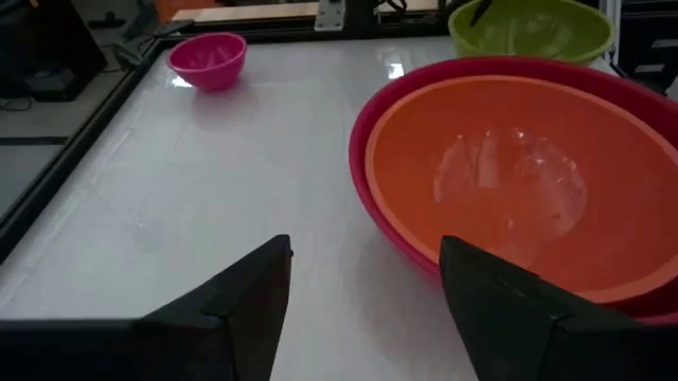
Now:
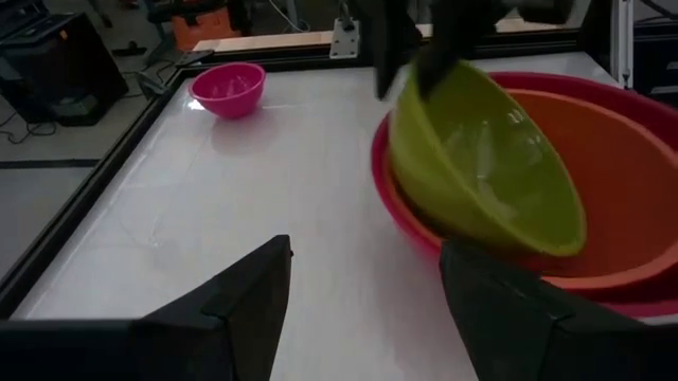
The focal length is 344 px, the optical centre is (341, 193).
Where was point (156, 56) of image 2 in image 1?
[136, 29]
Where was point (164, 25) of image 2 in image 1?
out of view
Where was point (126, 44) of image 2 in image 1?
[103, 15]
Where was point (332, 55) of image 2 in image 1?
[316, 27]
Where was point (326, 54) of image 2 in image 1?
[311, 26]
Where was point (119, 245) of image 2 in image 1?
[94, 220]
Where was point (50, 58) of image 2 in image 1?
[19, 28]
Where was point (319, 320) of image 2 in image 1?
[299, 293]
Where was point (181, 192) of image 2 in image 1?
[159, 166]
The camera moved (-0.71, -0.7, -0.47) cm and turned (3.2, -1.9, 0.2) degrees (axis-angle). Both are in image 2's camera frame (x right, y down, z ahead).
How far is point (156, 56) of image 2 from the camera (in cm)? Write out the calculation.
In image 1: (136, 29)
Lens distortion: small
Corrected for the turn = (136, 29) rotated by (-3.2, 1.9, -0.2) degrees = (155, 55)
Parallax in x = 155 - 156 = -1 px, too small to triangulate
Depth by eye: about 274.4 cm
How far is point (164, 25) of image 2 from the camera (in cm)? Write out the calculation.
In image 1: out of view, so can't triangulate
Depth by eye: about 296.8 cm
